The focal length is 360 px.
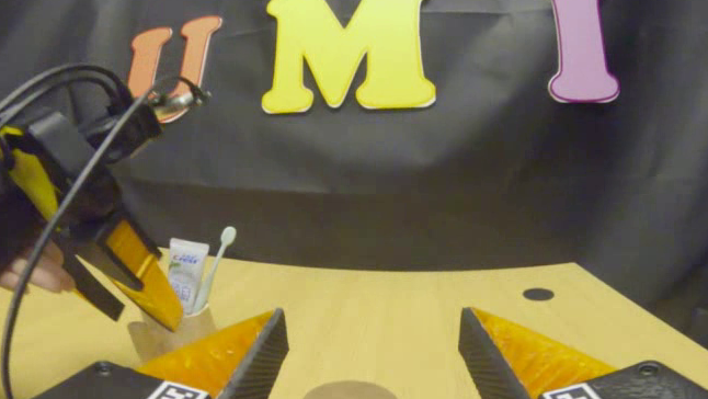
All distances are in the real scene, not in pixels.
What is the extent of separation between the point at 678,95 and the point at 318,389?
0.83 m

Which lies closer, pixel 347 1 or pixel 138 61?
pixel 347 1

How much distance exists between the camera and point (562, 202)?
0.59 metres

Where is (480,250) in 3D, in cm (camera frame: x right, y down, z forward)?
(24.6, 11.9, 65.7)

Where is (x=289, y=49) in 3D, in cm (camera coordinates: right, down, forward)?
(-14.2, -35.4, 67.6)

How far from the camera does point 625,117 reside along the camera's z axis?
504 mm

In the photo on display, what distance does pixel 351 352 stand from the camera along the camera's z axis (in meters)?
0.41

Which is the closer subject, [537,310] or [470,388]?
[470,388]

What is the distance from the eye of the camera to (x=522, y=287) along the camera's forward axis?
55.3 centimetres

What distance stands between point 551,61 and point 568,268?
45.6 cm

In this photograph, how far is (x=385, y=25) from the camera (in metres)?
0.61

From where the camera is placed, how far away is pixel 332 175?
2.251ft

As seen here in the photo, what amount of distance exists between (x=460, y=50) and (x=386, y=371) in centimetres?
60.1

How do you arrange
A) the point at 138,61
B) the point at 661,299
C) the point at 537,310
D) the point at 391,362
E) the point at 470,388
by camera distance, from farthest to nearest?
the point at 138,61 > the point at 661,299 > the point at 537,310 > the point at 391,362 > the point at 470,388

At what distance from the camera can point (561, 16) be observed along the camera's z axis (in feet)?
1.58

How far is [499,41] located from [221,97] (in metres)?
0.60

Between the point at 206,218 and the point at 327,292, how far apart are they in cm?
35.7

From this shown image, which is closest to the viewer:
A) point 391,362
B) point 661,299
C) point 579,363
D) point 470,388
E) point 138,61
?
point 579,363

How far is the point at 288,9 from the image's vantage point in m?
0.66

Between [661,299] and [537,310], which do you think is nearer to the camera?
[537,310]

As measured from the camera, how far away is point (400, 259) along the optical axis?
69.8cm

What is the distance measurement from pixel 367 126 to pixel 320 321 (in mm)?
405

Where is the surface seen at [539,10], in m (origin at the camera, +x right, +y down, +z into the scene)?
(0.347, -0.395, 0.503)
